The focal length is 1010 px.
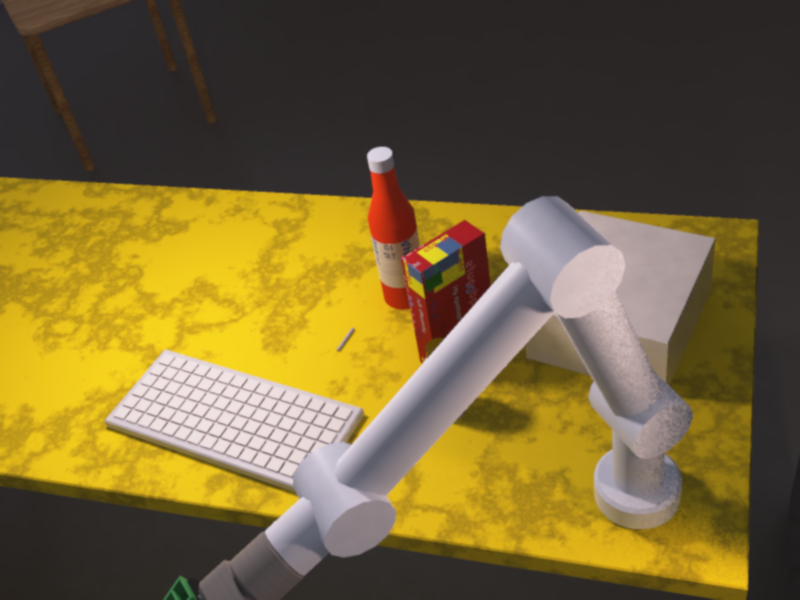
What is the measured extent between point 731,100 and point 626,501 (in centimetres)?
194.9

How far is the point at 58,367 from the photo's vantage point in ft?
4.469

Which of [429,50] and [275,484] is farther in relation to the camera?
[429,50]

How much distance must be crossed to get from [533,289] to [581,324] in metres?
0.070

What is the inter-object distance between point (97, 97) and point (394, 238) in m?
2.244

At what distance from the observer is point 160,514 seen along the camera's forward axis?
198.7cm

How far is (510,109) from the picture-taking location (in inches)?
111.78

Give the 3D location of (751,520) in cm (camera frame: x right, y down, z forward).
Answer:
(62.2, 39.0, 179.5)

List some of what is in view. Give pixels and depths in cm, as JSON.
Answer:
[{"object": "box", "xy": [445, 281], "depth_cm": 116.7}, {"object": "bottle", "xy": [390, 227], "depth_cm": 125.3}]

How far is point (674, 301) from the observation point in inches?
45.89

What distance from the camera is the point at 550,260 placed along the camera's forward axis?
77.1 cm

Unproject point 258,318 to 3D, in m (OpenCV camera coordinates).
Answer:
(-0.192, 0.025, 1.377)

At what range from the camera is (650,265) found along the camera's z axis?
1.215 m

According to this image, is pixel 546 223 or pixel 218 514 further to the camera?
pixel 218 514

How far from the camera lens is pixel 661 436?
0.966m

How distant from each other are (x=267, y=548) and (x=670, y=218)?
792 millimetres

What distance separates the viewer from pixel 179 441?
3.994 ft
